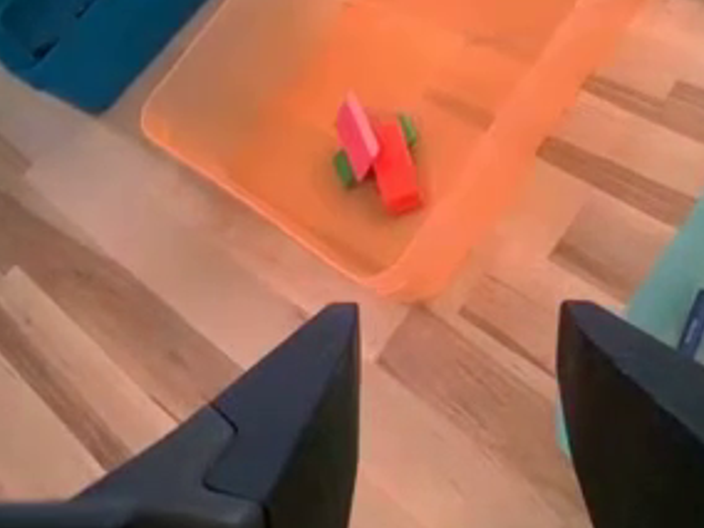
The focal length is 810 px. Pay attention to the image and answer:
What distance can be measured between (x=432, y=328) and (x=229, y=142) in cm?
17.8

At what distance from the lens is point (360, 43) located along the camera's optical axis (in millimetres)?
480

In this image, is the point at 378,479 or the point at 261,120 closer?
the point at 378,479

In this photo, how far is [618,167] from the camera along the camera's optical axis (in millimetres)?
391

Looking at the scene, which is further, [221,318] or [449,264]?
[221,318]

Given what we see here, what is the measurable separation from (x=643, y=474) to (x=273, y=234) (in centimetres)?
38.8

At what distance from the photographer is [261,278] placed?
0.452 metres

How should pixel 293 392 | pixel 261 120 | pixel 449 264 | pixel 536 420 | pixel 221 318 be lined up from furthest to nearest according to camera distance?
pixel 261 120 > pixel 221 318 > pixel 449 264 > pixel 536 420 > pixel 293 392

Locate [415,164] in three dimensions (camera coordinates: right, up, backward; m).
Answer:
(0.035, 0.055, -0.436)

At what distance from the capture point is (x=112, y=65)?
20.57 inches

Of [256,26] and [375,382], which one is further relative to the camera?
[256,26]

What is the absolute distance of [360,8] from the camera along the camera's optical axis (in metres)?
0.490

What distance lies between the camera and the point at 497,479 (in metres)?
0.367

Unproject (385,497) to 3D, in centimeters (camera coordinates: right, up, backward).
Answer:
(1.6, -10.8, -38.5)

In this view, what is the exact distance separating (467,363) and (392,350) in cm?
3.9

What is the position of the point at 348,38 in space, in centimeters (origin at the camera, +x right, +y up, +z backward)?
(-0.2, 13.9, -48.5)

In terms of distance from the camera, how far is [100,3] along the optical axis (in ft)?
1.585

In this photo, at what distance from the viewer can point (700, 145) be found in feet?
1.243

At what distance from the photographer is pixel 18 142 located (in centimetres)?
57.0

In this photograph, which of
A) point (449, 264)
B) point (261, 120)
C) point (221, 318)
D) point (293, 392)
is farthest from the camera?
point (261, 120)

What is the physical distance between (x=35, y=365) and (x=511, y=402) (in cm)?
28.7

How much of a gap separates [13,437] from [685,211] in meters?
0.390

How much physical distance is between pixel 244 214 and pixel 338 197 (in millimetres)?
60
